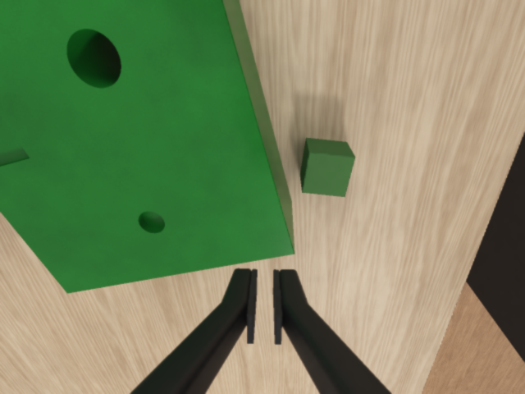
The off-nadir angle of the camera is 30°.
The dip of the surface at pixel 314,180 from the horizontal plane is 0°.
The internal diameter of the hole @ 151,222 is 1.8 centimeters.
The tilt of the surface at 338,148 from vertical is 0°.
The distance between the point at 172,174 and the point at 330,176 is 11.1 centimeters.
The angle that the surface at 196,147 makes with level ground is 0°.
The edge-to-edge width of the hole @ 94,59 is 2.7 centimeters.
